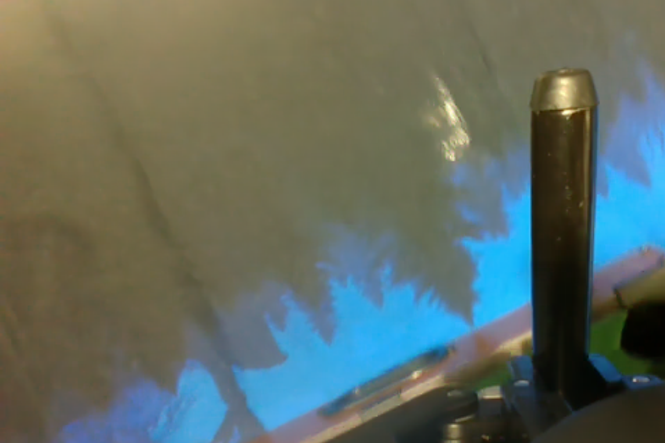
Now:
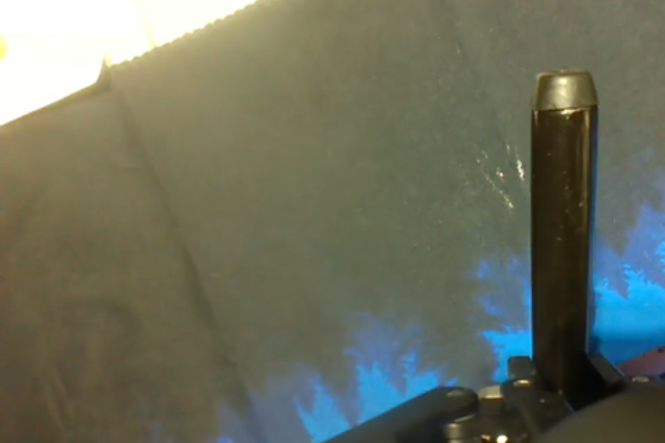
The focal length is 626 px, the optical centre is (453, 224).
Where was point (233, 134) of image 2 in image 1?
[178, 32]
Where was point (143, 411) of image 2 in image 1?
[103, 336]
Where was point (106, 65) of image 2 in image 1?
out of view
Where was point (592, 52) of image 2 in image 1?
out of view
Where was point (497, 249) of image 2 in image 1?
[472, 150]
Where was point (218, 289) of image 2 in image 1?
[174, 204]
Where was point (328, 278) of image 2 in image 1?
[293, 188]
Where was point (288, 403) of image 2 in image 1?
[258, 320]
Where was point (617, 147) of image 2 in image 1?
[596, 36]
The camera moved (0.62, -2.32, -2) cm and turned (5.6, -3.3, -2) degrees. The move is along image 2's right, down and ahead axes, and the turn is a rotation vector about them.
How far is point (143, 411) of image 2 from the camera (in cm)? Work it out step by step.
Same point in image 1: (103, 336)
Lens distortion: small
Corrected for the turn = (103, 336) rotated by (-5.6, 3.3, 2) degrees = (137, 384)
Parallax in y = 384 - 411 = -27 px
Pixels from centre = 384 - 224 = 160 px
Depth = (focal length * move down - pixels from centre * move ahead) / parallax = (626 * (-2.32) - 160 * (-2)) / (-27) = (-1452.32 - (-320)) / (-27) = -1132.32 / (-27) = 41.9 cm
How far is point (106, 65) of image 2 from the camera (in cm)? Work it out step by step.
Same point in image 1: out of view, so can't triangulate
Depth ~ 44.2 cm
